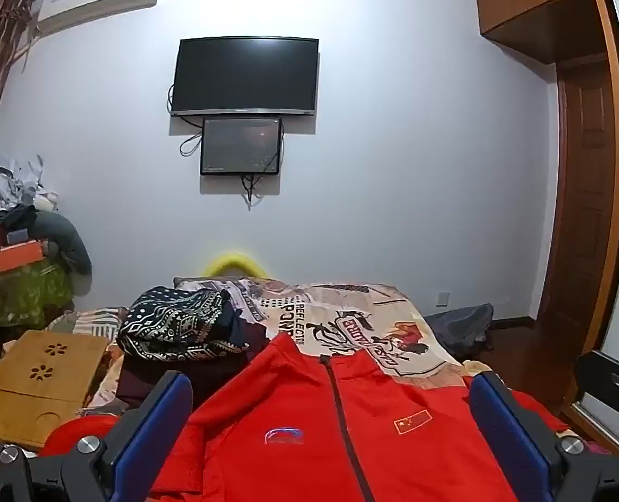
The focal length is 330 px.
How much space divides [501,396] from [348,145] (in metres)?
1.70

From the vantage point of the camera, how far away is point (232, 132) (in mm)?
1503

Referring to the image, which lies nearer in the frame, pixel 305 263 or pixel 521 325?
pixel 305 263

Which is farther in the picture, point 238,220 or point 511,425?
point 238,220

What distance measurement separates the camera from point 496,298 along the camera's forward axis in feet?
6.57

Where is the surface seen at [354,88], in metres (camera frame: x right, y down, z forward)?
(0.223, -0.866, 1.603)

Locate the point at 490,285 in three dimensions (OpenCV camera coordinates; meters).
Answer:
(1.202, 0.214, 1.969)

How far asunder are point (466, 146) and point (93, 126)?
6.938 feet

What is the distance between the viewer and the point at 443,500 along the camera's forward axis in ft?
0.89

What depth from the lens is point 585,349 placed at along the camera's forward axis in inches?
38.49

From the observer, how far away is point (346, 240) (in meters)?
1.77

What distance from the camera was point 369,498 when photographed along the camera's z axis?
0.31 metres

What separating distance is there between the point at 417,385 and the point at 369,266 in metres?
1.22

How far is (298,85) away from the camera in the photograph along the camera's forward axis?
4.950ft

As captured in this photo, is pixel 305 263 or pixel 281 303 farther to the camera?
pixel 305 263

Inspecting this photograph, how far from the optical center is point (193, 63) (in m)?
1.41

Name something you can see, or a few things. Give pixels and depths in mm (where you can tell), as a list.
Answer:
- wooden lap tray (40,391)
- television (246,75): 1463 mm
- printed bedsheet (363,321): 922 mm
- red jacket (330,473): 363 mm

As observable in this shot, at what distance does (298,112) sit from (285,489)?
1.55 meters
